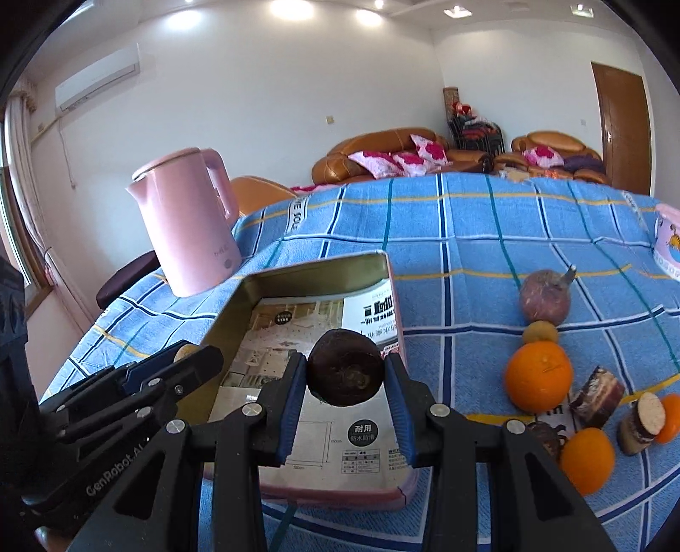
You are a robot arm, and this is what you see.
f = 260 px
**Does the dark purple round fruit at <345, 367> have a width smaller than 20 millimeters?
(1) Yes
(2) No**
(2) No

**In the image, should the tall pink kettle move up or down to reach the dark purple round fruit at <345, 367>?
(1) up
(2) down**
(2) down

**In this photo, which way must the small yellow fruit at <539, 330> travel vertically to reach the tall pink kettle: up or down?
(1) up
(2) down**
(1) up

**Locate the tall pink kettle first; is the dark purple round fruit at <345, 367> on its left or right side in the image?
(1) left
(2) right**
(2) right

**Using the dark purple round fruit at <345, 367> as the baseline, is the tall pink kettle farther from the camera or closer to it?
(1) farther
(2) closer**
(1) farther

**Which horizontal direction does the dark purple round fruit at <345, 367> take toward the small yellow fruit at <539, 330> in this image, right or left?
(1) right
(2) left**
(1) right

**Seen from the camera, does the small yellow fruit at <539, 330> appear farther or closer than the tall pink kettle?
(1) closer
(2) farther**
(1) closer

